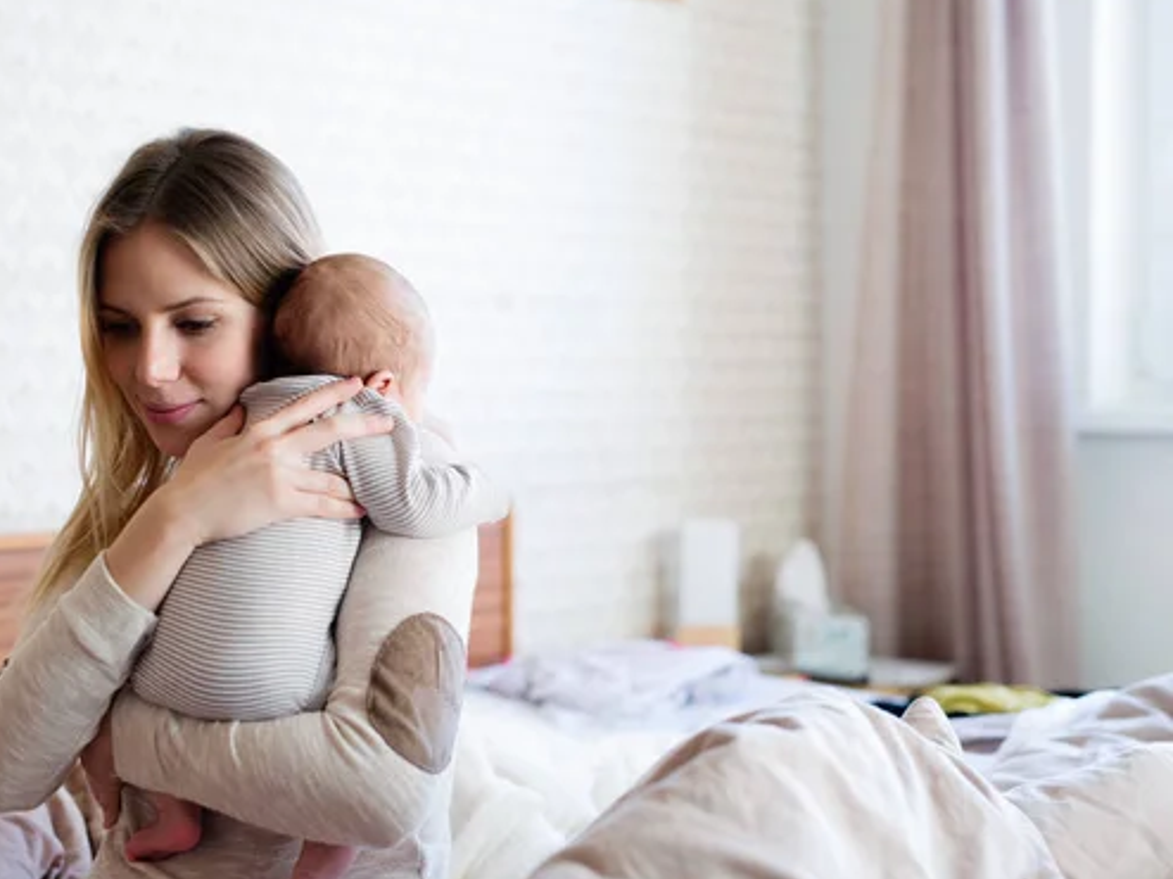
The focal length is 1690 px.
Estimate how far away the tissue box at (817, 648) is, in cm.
363.5
